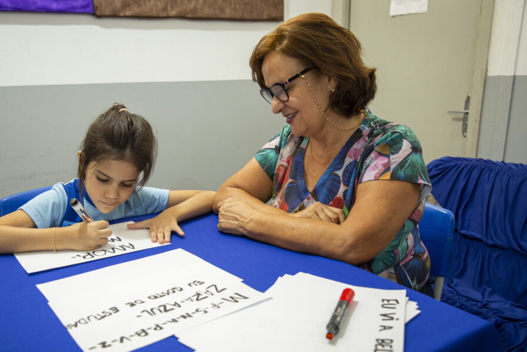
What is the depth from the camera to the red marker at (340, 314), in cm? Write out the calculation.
Opposite edges: (350, 288), (328, 340)
Physical span across the view ≈ 10.0 cm
Span in pixels = √((350 − 328)² + (340 − 288)²) = 56 px
Focal length ≈ 390 px
Depth = focal length × physical span ÷ span in pixels = 390 × 10.0 ÷ 56 = 69.6 cm
